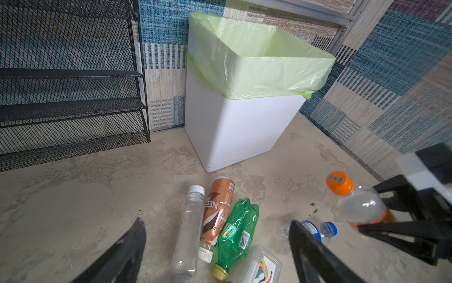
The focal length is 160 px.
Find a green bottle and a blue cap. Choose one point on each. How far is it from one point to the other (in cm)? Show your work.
Green bottle: at (236, 236), depth ≈ 33.9 cm
Blue cap: at (332, 225), depth ≈ 39.6 cm
Offset in the image plane ≈ 24.8 cm
Depth offset = 39.6 − 33.9 = 5.7 cm
Total distance = √(offset in the image plane² + depth offset²) = √(24.8² + 5.7²) = 25.4 cm
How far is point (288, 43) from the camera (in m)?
0.44
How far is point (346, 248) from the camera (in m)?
0.40
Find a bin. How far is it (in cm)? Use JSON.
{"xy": [256, 71], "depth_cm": 26.4}
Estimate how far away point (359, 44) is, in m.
0.62
